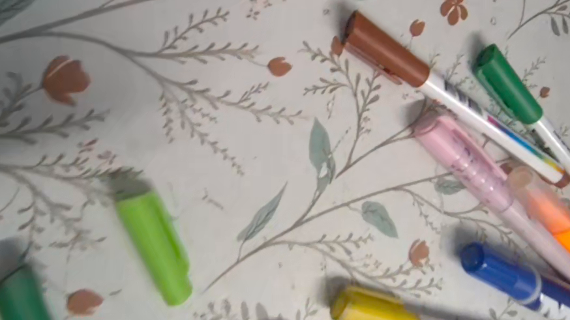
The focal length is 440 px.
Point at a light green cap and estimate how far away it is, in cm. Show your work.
Position in the image: (143, 214)
Edges: (133, 196), (187, 299)
Apparent size = sqrt((187 - 133)**2 + (299 - 196)**2) = 116 px
True size ~ 4.1 cm
Distance = focal length * true size / apparent size = 440 * 4.1 / 116 = 15.6 cm
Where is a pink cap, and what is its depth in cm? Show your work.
Position in the image: (447, 141)
Edges: (423, 118), (511, 202)
Apparent size = sqrt((511 - 423)**2 + (202 - 118)**2) = 122 px
True size ~ 5.8 cm
Distance = focal length * true size / apparent size = 440 * 5.8 / 122 = 20.9 cm
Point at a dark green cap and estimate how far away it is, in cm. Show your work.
Position in the image: (495, 73)
Edges: (480, 53), (531, 123)
Apparent size = sqrt((531 - 480)**2 + (123 - 53)**2) = 87 px
True size ~ 4.2 cm
Distance = focal length * true size / apparent size = 440 * 4.2 / 87 = 21.2 cm
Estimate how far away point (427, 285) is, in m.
0.21
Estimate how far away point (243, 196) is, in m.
0.18
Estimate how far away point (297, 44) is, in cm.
18.3
